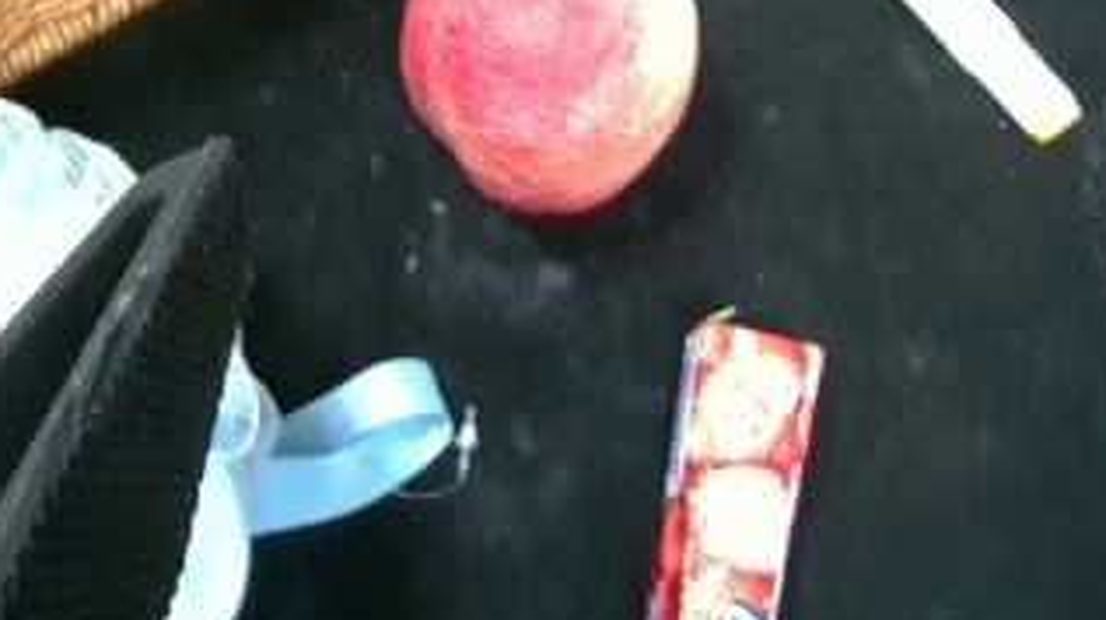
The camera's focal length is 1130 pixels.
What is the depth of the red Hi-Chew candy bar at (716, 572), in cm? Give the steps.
Actual size ≈ 2.7 cm
Endpoints: (654, 563), (782, 582)
Size in the image = √((782 - 654)² + (582 - 563)²) = 129 px
Distance = focal length × actual size / size in the image = 1130 × 2.7 / 129 = 23.7 cm
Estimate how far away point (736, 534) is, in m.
0.243
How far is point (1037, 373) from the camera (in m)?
0.289
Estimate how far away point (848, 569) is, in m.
0.263
